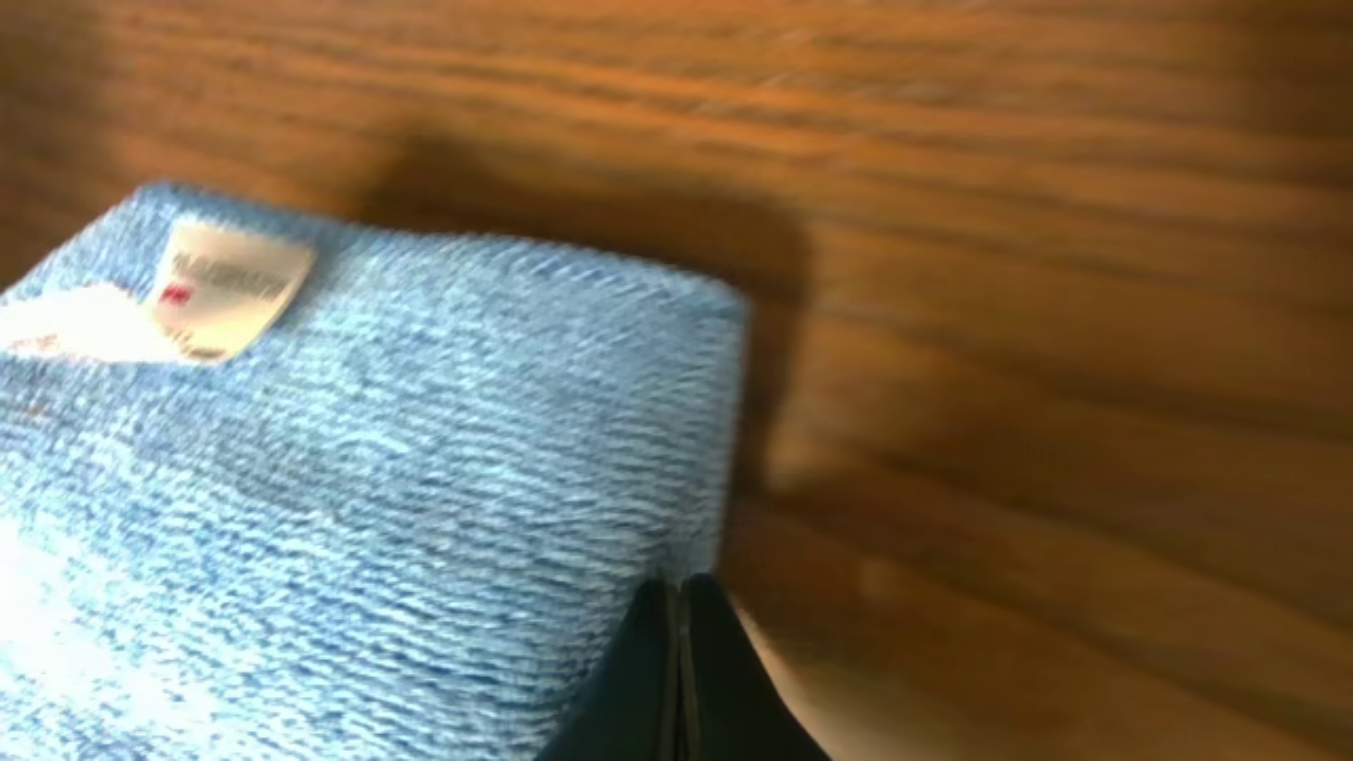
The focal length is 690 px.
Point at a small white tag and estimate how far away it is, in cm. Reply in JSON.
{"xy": [233, 273], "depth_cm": 9.6}
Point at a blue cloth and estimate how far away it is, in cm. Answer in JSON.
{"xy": [341, 529], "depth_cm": 8.6}
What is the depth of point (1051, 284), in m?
0.096
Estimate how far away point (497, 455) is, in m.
0.087
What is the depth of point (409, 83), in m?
0.134
